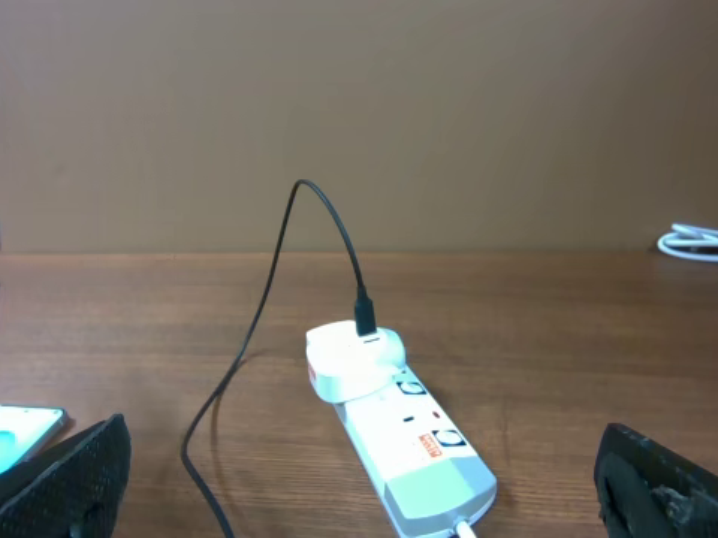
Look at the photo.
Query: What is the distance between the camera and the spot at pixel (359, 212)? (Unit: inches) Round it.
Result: 25 in, roughly.
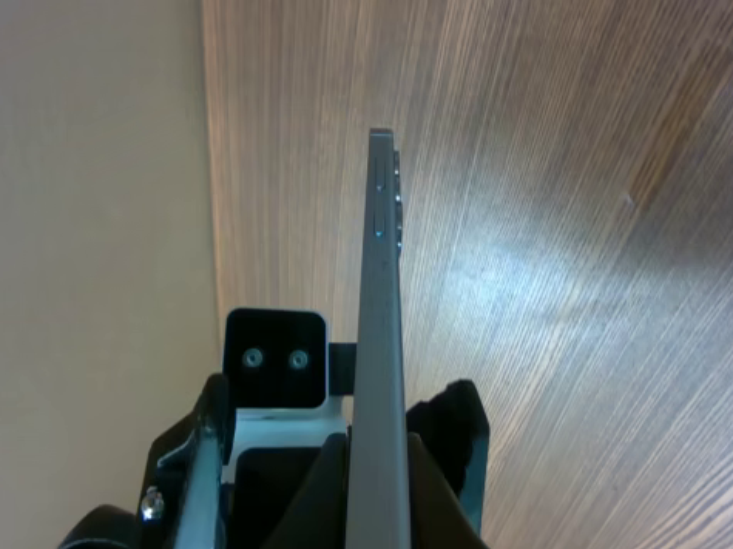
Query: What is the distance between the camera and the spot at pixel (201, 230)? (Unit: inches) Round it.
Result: 22 in, roughly.
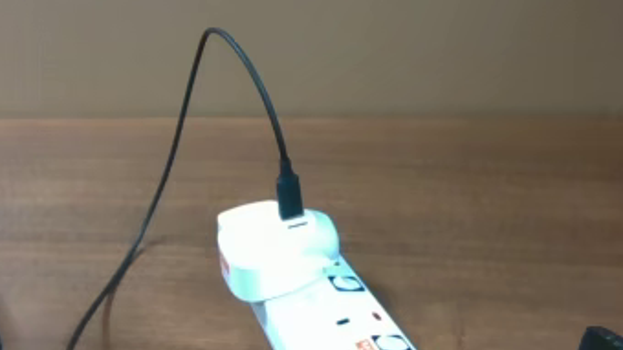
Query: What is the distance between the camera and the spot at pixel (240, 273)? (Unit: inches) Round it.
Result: 13 in, roughly.
